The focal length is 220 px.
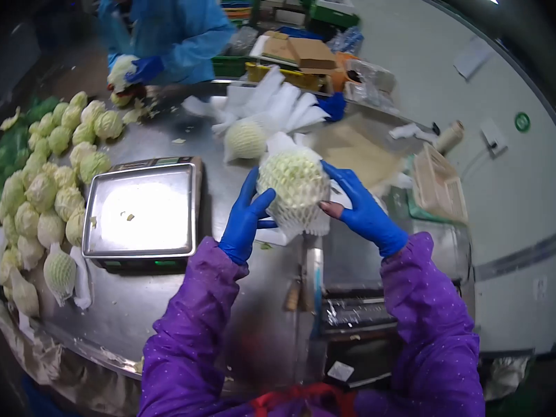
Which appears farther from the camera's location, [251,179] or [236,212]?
[251,179]

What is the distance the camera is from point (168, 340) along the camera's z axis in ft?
0.796

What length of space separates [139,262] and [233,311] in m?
0.275

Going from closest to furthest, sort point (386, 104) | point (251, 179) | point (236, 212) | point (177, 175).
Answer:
point (236, 212) < point (251, 179) < point (177, 175) < point (386, 104)

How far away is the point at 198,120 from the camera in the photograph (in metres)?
0.706

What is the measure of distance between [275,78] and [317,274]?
28.39 inches

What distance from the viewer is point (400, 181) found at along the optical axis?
636 mm

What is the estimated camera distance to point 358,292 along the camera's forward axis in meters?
0.403

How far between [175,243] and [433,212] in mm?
775

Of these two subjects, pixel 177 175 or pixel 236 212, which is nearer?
pixel 236 212

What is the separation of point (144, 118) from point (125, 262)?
58.0 centimetres

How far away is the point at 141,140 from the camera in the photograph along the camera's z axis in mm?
644

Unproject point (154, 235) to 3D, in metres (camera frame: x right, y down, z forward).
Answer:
(-0.290, 0.064, 0.443)

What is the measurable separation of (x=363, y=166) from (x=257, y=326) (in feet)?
1.928

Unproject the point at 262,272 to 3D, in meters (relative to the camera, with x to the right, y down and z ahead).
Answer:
(-0.042, 0.171, 0.557)

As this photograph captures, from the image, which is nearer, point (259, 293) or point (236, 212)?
point (236, 212)

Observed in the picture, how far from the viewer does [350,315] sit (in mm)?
378

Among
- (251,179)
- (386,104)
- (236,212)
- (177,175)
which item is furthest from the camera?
(386,104)

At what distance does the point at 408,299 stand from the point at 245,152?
1.775ft

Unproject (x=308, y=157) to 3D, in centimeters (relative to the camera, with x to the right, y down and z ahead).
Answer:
(4.9, -8.0, 32.9)

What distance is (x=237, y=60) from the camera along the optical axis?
65.26 inches

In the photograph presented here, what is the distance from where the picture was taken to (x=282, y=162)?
0.328 m

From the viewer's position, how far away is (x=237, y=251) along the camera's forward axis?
0.978ft
